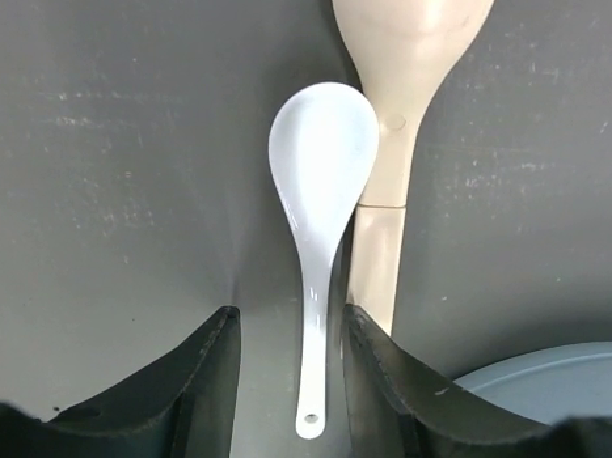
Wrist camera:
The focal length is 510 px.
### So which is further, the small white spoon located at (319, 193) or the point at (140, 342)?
The point at (140, 342).

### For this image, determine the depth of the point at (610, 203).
5.6 inches.

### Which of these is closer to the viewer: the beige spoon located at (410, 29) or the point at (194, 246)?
The beige spoon located at (410, 29).

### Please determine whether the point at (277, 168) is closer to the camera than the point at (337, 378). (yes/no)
Yes.

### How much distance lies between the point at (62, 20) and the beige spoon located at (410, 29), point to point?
2.9 inches.

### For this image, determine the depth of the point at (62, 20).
4.4 inches.

